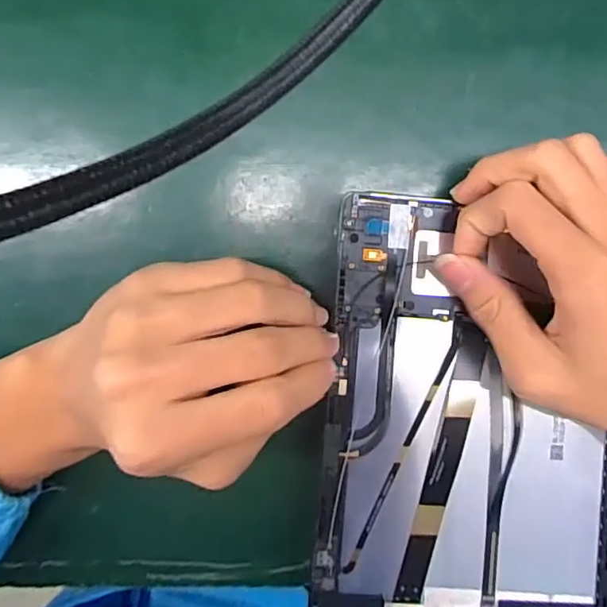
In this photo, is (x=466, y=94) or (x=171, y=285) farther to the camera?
(x=466, y=94)

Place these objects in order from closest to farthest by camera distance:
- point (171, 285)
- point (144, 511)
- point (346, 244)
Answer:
point (171, 285), point (346, 244), point (144, 511)

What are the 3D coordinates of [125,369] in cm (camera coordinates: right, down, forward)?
(-6.3, 2.1, 21.8)

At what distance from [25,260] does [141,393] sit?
5.57 inches

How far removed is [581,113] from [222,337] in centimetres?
23.1

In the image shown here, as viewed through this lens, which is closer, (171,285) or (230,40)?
(171,285)

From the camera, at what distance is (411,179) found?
29.8cm

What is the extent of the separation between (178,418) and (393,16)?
0.226 meters

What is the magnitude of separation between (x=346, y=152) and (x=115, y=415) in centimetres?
17.0

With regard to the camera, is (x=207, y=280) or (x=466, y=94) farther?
(x=466, y=94)

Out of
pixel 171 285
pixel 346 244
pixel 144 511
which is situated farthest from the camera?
pixel 144 511

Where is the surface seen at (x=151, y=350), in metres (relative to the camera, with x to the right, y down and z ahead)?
(-0.055, 0.015, 0.221)

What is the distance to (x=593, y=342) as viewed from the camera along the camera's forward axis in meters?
0.228

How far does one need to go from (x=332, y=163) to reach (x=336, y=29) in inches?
8.09

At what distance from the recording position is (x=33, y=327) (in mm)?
317

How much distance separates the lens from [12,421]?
0.278 m

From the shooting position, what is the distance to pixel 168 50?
0.966ft

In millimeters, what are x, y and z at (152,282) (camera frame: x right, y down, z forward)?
(-60, -11, 236)

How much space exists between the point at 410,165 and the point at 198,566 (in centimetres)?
24.4

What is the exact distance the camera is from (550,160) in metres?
0.225

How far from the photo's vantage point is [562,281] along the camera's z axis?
0.727 ft

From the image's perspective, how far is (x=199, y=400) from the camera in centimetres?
22.5

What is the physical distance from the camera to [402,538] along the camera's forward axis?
0.977 feet
